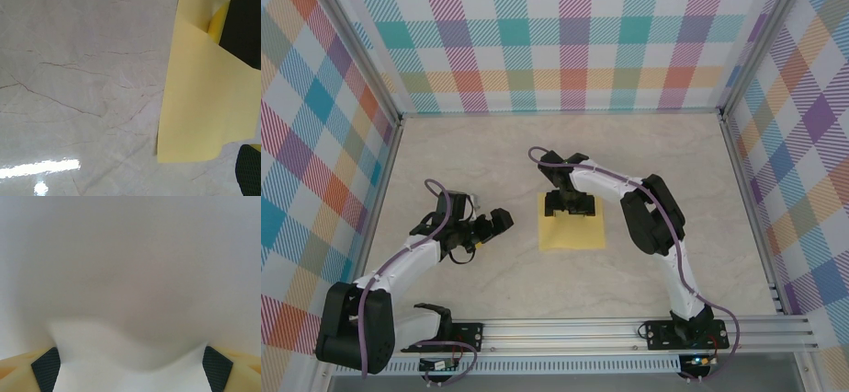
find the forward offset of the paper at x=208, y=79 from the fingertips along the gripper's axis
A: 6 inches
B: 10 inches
A
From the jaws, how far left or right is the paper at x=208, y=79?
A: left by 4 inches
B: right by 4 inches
B
